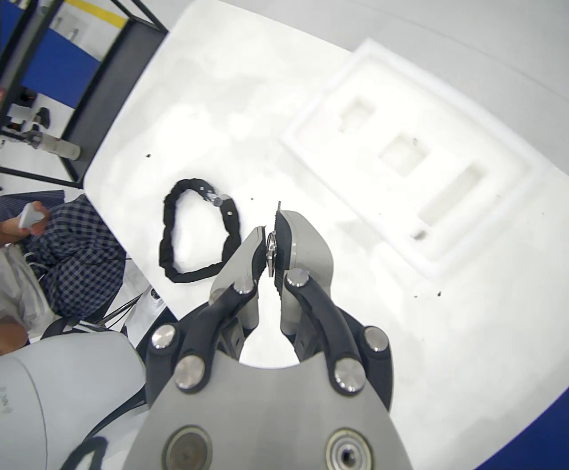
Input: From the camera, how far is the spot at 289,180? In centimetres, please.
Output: The spot at 289,180 sits about 37.9 cm away.
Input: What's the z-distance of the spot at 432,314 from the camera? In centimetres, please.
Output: Depth: 29.3 cm.
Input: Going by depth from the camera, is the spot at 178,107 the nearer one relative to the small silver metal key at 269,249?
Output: no
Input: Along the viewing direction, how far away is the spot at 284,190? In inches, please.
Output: That's 15.0 in.
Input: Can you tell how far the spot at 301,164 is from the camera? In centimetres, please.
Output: That's 37.3 cm.
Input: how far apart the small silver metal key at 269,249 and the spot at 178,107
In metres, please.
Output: My estimate is 0.520 m.
